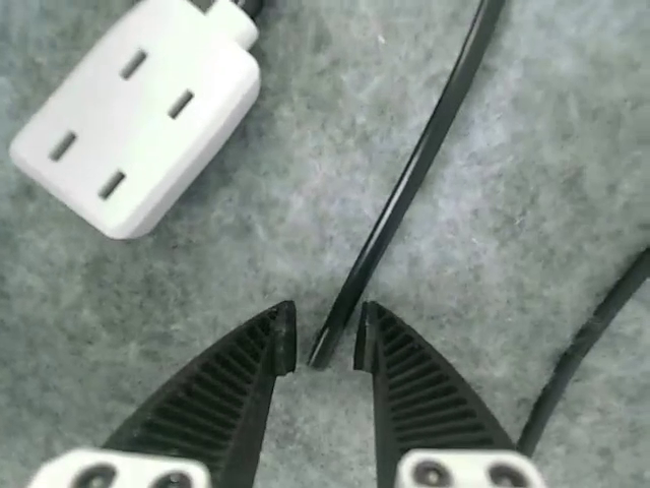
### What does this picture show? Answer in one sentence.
It shows a gripper positioned around the end of a black cable on a mottled grey surface, with a white slotted block nearby.

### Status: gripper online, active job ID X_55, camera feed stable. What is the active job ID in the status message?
The job ID is X_55.

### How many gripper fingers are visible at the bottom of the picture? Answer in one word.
Two

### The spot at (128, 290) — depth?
approx. 13.3cm

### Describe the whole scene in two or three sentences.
A black cable runs down from the top of the view and ends between the dark, ridged fingers of a gripper. A white block with slots sits at the upper left, and another dark cable is at the right. Everything rests on a mottled grey surface.

